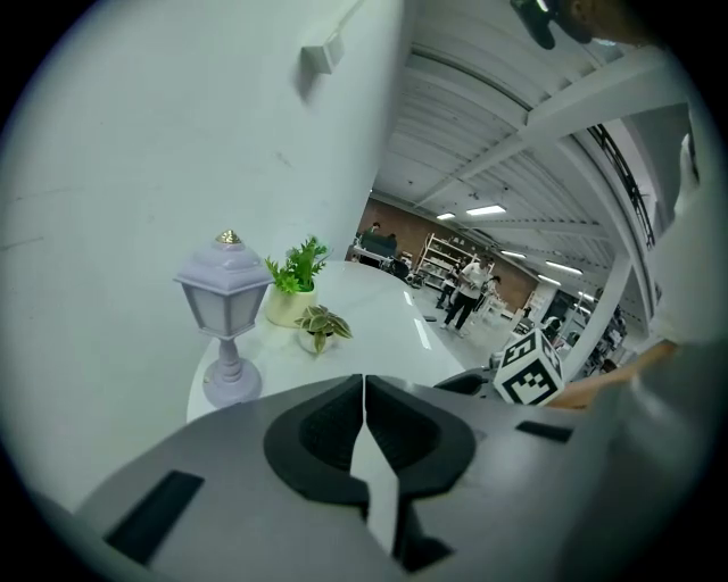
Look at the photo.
For this image, is pixel (259, 321) less than 26 in away from the camera? True or false?
True.

Not the pixel distance, the real one: how far is pixel (410, 349) from pixel (468, 238)? Use inches. Use a full sentence.
The straight-line distance between pixel (410, 349) and pixel (468, 238) is 211.4 in.

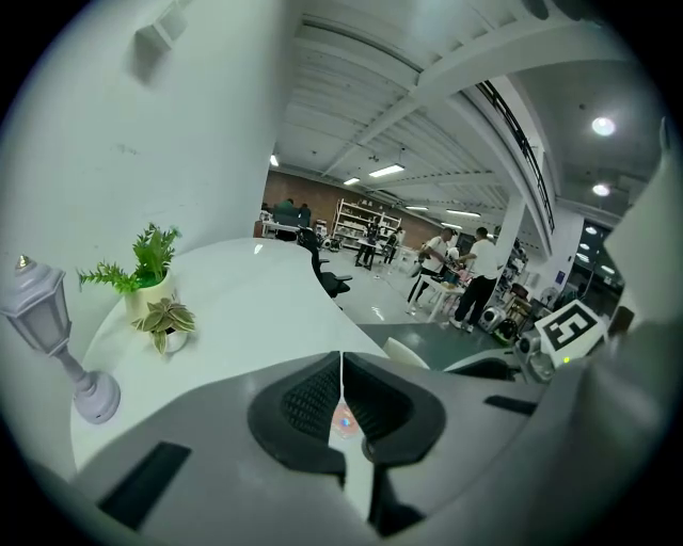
For this image, is pixel (429, 151) less than 200 in away from the camera? True or false?
True.

Not the pixel distance, the real one: how far is pixel (453, 169) from pixel (233, 161)? Use inches. Use a full sentence.
The straight-line distance between pixel (453, 169) and pixel (233, 161) is 145.5 in.

